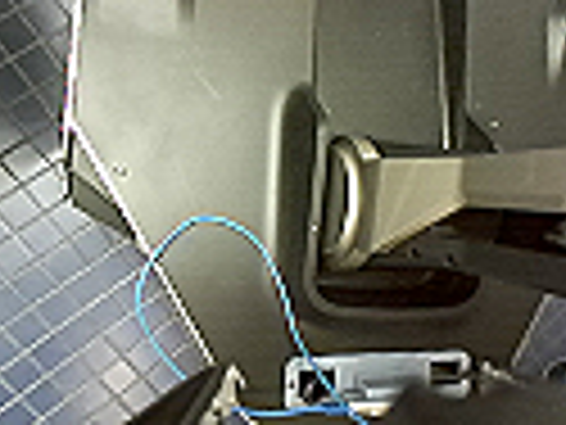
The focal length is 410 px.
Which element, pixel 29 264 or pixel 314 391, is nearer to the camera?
pixel 314 391

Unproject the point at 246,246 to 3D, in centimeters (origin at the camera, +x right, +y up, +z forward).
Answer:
(-3.5, -3.3, 38.8)

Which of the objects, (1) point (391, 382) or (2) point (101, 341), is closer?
(1) point (391, 382)

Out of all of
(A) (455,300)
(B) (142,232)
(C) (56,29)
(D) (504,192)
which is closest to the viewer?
(D) (504,192)

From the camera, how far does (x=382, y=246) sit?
298 millimetres

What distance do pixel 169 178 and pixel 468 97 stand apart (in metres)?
0.357

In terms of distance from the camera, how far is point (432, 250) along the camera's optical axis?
0.273 metres

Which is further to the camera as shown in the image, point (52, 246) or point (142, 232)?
point (52, 246)

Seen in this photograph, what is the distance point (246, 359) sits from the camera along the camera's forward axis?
1.269ft

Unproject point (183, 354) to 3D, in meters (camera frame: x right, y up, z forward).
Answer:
(-0.176, -0.253, 0.707)

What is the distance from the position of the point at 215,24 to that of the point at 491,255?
31.5 centimetres

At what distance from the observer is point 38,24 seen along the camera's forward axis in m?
0.606

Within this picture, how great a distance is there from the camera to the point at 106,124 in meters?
0.355

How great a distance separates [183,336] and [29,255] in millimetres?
281

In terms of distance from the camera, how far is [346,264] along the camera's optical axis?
0.354 meters

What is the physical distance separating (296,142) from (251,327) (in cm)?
18.4

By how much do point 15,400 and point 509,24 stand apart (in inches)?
34.84

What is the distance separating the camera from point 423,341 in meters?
0.448

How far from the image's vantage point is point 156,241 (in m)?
0.362

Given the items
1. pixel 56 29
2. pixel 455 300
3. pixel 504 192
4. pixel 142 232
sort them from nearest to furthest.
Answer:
pixel 504 192 → pixel 142 232 → pixel 455 300 → pixel 56 29

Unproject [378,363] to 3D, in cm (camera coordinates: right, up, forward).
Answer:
(10.0, -16.0, 42.5)

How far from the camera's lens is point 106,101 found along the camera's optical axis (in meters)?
0.356

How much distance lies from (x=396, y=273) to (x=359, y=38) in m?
0.279
